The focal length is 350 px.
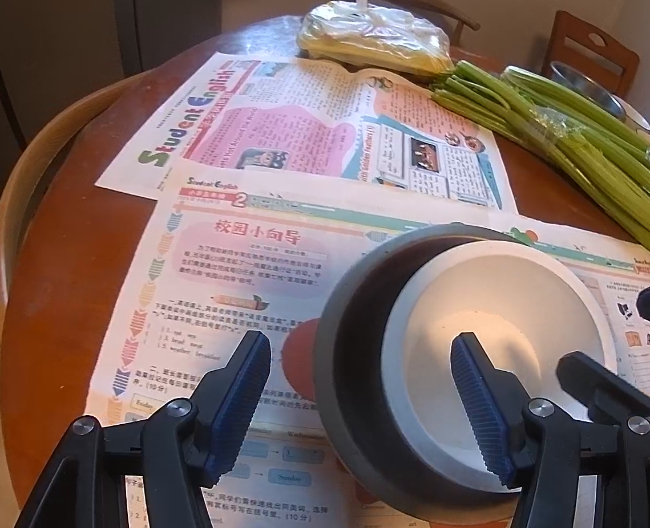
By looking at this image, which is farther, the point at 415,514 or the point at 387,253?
the point at 387,253

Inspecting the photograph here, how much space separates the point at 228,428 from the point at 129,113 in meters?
0.36

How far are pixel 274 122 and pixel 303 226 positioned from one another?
129mm

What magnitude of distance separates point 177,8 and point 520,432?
3.480 ft

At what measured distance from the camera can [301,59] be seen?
0.40 meters

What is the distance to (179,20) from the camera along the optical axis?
2.433 feet

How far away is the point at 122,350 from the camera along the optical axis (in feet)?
0.62

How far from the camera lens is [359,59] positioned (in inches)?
15.11

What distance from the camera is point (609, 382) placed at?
9.0cm

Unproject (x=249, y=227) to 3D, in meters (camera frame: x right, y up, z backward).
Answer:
(-0.054, 0.026, -0.248)

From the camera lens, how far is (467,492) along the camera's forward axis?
0.11 metres

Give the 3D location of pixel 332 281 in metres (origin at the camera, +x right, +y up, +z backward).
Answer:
(0.005, -0.012, -0.234)

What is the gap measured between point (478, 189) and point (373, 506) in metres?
0.28

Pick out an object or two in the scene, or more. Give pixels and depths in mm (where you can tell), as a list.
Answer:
- wooden table (57,210)
- dark grey bowl (354,313): 142 mm
- white bowl (485,301): 160 mm

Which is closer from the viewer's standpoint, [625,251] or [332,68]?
[625,251]

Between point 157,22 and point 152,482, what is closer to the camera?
point 152,482

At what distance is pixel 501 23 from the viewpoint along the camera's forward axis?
964 mm

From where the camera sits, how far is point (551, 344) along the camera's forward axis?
146 mm
